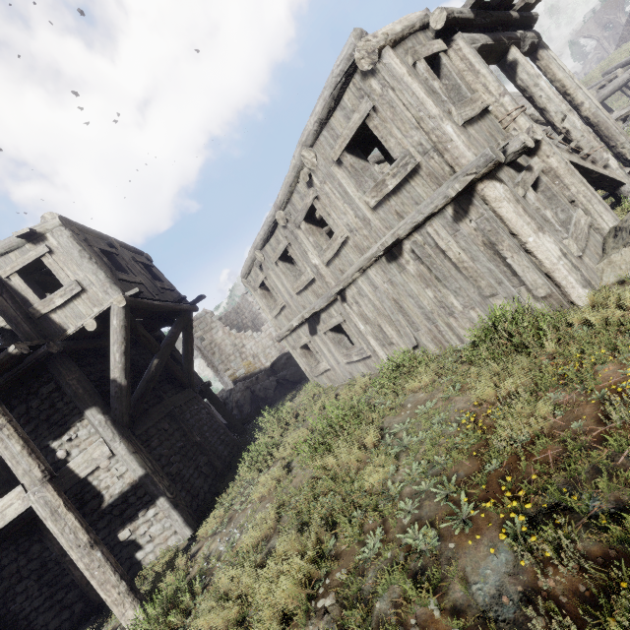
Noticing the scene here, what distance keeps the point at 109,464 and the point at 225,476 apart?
3655 mm

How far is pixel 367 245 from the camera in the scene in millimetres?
7105

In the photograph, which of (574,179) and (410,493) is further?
(574,179)

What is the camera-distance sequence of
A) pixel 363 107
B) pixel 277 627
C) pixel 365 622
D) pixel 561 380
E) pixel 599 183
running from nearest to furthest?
1. pixel 365 622
2. pixel 277 627
3. pixel 561 380
4. pixel 363 107
5. pixel 599 183

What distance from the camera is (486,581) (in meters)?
2.41

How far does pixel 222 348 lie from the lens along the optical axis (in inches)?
946

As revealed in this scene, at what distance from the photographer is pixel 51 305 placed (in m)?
8.04

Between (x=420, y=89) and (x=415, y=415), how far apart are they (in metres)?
5.29

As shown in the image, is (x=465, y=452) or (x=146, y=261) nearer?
(x=465, y=452)

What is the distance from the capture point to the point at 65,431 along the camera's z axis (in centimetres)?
789

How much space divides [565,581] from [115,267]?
1140 cm

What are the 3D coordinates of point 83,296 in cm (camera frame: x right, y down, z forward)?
(-601, -47, 816)

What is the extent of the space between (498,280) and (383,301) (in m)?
2.62

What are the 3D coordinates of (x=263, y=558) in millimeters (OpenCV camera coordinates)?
(-740, 3490, 4512)

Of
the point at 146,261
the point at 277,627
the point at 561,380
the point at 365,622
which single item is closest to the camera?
the point at 365,622

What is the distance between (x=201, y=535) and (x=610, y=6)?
325 ft

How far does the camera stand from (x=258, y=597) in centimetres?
360

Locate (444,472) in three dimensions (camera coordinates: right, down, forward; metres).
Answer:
(1.51, 1.84, 3.68)

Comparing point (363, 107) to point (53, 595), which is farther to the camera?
point (53, 595)

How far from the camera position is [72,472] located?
7.75m

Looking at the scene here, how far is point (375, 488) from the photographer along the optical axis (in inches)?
172

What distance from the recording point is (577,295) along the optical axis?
15.4 feet

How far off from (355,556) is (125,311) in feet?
25.0
